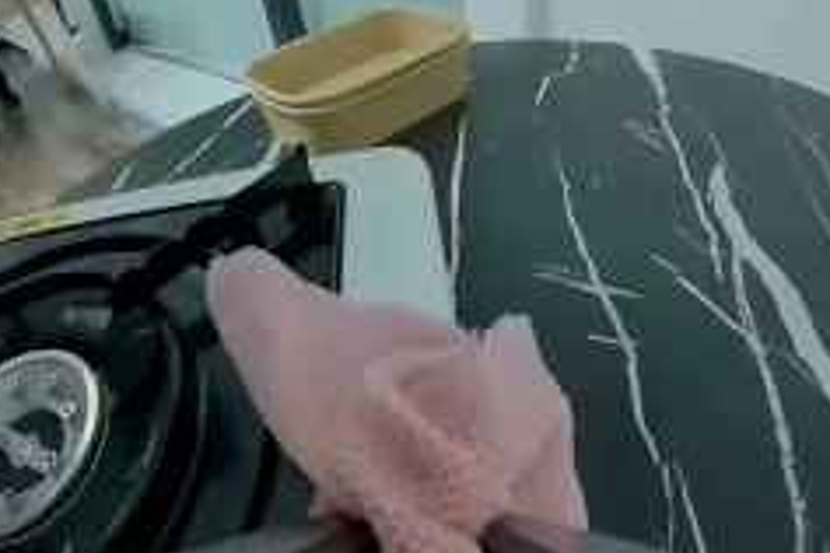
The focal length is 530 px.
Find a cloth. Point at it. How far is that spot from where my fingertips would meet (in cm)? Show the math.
Where the fingertips would meet: at (408, 506), depth ≈ 10.7 cm
Cloth: at (400, 411), depth ≈ 9.6 cm
Ahead = object depth - fingertip depth = 9.6 - 10.7 = -1.1 cm
Right of the fingertips ≈ 0.0 cm
Down from the fingertips ≈ -2.4 cm
Distance = √(ahead² + right² + down²) = √((-1.1)² + 0.0² + (-2.4)²) = 2.6 cm
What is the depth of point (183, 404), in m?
0.133
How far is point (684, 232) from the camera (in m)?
0.286
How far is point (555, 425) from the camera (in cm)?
10.7
